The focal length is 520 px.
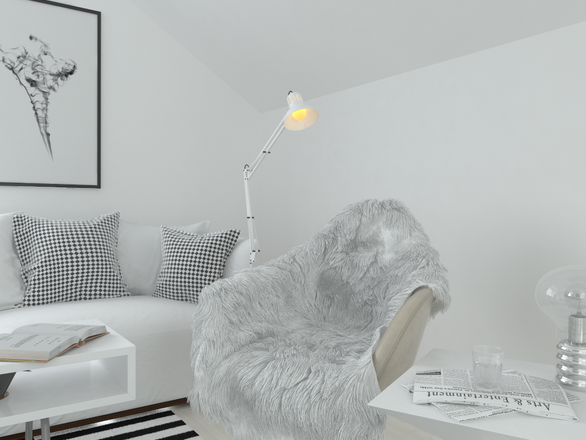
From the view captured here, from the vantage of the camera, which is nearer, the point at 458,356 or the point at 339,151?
the point at 458,356

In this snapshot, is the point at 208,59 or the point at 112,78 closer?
the point at 112,78

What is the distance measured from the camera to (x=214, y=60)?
11.2 ft

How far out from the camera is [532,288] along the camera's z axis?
81.6 inches

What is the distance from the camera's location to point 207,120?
3.56 meters

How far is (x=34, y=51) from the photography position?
2.94 meters

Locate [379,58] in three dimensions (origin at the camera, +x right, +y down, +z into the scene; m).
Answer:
(0.44, -0.82, 2.63)

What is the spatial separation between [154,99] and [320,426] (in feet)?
8.45

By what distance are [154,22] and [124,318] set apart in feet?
6.61

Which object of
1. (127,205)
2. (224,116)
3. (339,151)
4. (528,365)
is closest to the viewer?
(528,365)

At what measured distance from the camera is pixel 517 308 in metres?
2.13

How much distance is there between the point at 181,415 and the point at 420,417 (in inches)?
61.5

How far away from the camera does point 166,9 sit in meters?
3.14

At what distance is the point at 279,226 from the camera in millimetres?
3611

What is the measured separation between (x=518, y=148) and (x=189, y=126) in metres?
2.15

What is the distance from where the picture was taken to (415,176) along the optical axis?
2575mm

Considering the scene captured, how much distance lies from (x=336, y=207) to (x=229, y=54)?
1189mm

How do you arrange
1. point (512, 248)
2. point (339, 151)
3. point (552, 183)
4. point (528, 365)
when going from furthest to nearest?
point (339, 151) → point (512, 248) → point (552, 183) → point (528, 365)

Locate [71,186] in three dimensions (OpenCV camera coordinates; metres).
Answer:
(-1.31, -0.20, 3.06)

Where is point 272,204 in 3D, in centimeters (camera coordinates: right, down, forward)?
(-14, -11, 368)

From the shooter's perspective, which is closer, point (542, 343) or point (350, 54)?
point (542, 343)

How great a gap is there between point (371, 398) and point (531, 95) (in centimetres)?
143

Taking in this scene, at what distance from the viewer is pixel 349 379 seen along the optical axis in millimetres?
1386
